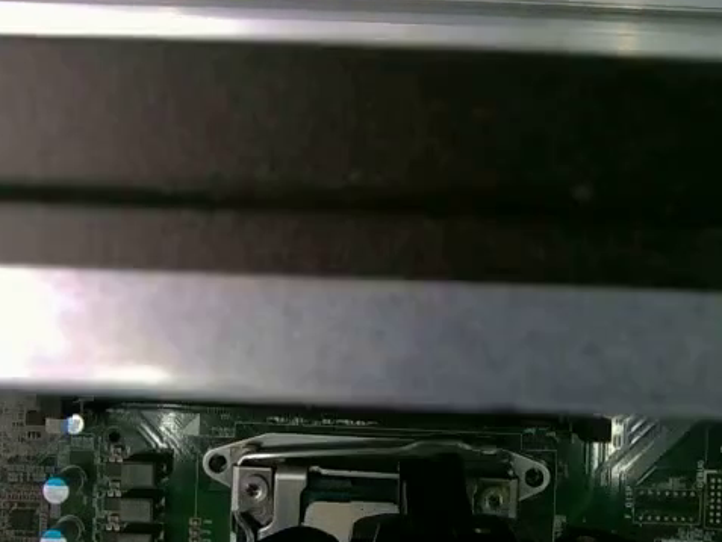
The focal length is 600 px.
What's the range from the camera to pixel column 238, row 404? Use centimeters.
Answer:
18cm
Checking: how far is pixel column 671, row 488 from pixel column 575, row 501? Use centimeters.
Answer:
3cm
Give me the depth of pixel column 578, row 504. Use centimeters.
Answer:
18cm
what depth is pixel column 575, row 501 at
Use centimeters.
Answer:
18cm
